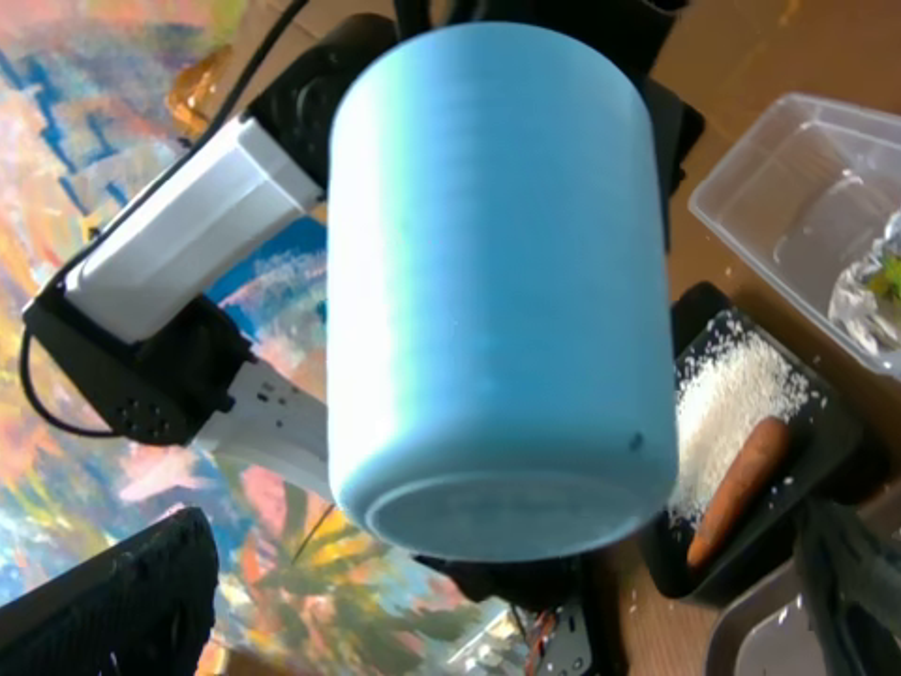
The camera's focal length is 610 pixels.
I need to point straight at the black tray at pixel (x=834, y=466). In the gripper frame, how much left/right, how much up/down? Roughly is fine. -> Right 21 cm, down 16 cm
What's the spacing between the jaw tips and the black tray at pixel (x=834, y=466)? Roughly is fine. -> About 36 cm
